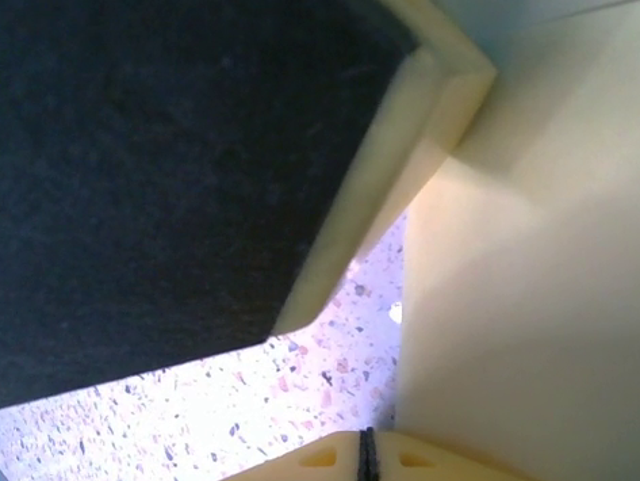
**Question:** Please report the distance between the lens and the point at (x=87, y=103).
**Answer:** about 3.1 centimeters

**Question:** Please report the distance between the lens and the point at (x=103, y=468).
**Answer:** about 17.6 centimeters

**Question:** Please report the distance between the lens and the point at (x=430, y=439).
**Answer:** about 8.5 centimeters

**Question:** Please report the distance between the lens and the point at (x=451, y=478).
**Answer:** about 6.9 centimeters

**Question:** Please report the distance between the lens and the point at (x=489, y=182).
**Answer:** about 7.2 centimeters

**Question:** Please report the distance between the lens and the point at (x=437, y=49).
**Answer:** about 3.8 centimeters

